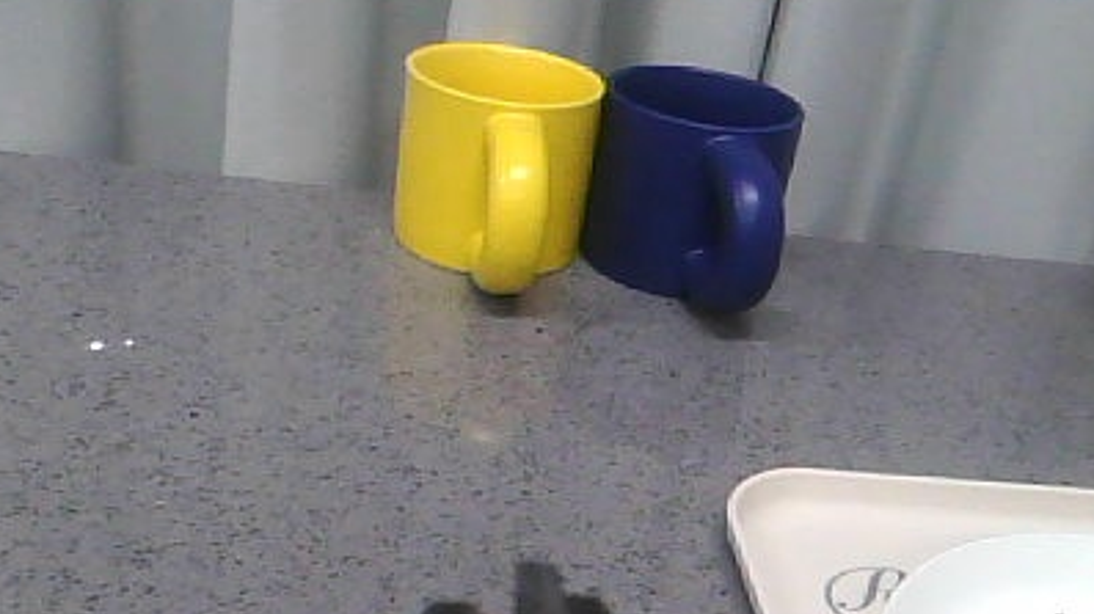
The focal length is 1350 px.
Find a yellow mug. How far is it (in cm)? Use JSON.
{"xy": [500, 114], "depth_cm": 55.9}
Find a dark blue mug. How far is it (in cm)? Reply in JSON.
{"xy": [684, 216], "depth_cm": 58.2}
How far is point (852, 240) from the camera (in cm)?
70.6
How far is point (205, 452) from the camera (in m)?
0.448
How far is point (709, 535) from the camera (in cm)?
44.1
